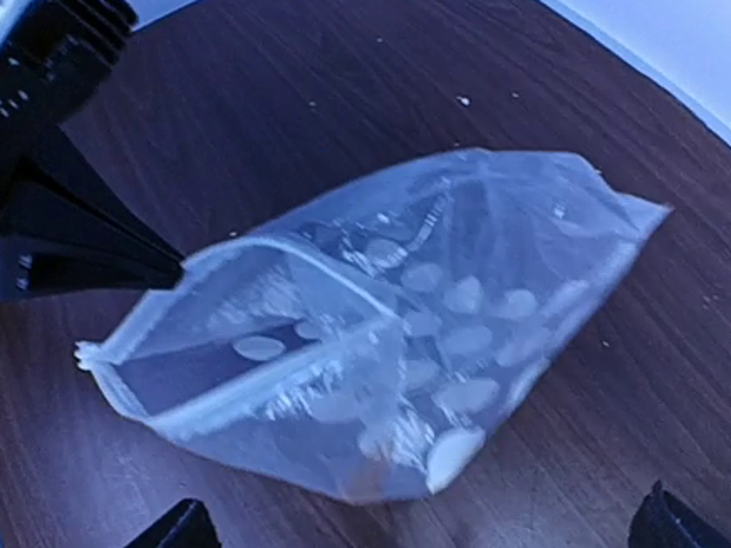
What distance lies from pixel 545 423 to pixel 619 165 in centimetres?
23.2

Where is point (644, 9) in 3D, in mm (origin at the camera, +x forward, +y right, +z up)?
(476, 276, 263)

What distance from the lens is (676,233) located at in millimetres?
403

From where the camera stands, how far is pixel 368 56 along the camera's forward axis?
54.0 centimetres

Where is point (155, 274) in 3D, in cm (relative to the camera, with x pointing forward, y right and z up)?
(21.1, -8.2, -0.1)

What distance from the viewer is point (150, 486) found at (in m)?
0.357

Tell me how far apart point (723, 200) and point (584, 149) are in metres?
0.131

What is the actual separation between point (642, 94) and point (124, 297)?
49.8 cm

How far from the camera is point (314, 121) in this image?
50.3 cm

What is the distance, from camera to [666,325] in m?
0.368

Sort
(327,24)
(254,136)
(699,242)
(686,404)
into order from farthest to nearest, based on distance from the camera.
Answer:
(327,24) > (254,136) > (699,242) > (686,404)

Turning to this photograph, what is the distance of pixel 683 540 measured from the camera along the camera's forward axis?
71 mm

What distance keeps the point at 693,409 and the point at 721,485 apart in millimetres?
57

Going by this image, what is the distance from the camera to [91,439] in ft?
1.238

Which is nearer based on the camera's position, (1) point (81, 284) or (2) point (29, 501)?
(1) point (81, 284)

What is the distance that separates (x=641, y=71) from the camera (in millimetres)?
495

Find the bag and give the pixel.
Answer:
(391, 309)

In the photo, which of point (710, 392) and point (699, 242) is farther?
point (699, 242)
